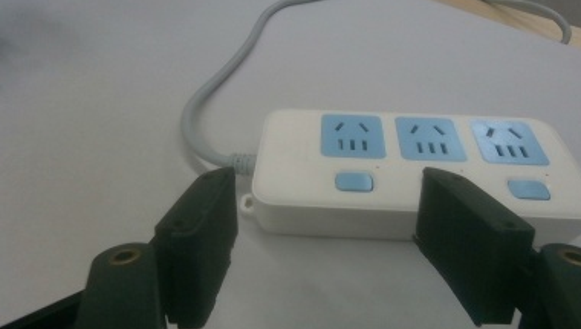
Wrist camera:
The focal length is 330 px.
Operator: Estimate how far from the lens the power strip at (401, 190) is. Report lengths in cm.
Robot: 15.8 cm
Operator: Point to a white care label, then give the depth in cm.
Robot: not visible
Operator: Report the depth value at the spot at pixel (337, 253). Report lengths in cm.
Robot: 17.0 cm
